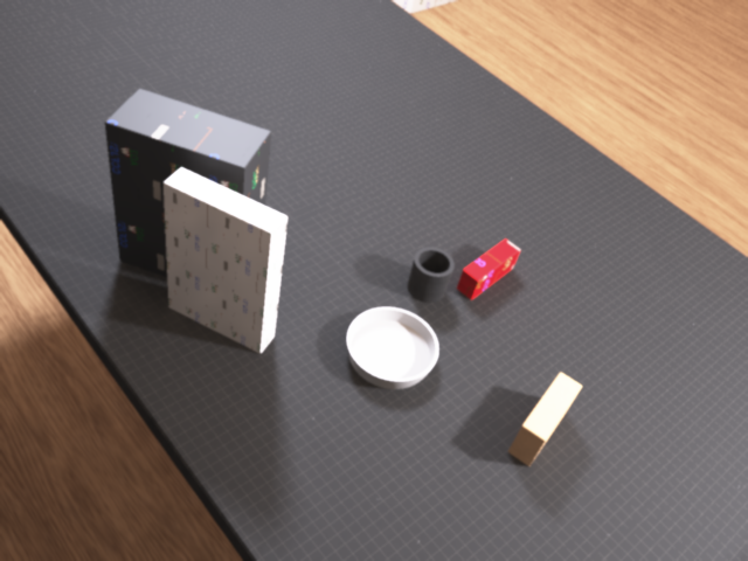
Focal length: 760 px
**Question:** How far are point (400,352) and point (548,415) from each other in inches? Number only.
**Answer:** 7

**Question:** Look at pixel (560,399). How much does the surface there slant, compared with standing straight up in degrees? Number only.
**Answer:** 90

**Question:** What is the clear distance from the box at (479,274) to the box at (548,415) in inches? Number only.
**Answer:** 6

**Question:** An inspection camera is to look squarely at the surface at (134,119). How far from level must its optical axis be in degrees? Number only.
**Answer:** 90

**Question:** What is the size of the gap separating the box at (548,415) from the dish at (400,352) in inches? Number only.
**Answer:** 4

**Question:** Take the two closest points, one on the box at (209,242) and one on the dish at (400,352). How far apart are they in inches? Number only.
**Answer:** 3

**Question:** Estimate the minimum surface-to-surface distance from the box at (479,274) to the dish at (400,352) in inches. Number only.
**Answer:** 3

